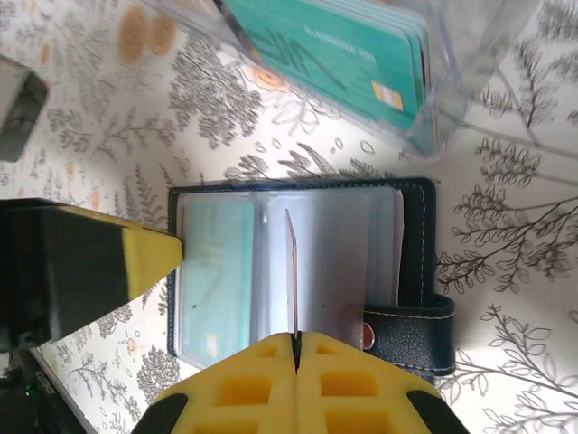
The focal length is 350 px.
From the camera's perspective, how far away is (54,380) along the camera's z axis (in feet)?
1.17

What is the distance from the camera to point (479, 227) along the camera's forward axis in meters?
0.12

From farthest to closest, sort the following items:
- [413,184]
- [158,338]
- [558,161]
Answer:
[158,338] → [413,184] → [558,161]

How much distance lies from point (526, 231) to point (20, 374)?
49.6 cm

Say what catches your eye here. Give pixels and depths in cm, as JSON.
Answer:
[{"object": "teal card", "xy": [217, 271], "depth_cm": 18.0}, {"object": "red credit card", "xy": [293, 271], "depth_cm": 14.9}]

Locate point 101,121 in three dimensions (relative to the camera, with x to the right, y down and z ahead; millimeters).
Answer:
(-153, -76, 281)

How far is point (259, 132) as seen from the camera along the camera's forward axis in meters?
0.17

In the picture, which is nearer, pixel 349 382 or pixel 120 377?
pixel 349 382

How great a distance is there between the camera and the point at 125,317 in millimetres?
262

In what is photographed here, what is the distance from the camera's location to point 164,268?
0.18m

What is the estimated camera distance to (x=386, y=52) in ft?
0.29

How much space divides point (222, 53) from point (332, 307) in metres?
0.14

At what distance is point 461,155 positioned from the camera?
11.9cm

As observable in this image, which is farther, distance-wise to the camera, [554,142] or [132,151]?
[132,151]

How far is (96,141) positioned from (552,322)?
0.32 metres

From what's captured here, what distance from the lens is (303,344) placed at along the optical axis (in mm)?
83

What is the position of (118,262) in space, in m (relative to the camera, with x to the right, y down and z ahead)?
(-0.080, 0.021, 0.162)

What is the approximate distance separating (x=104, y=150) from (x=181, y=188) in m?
0.11
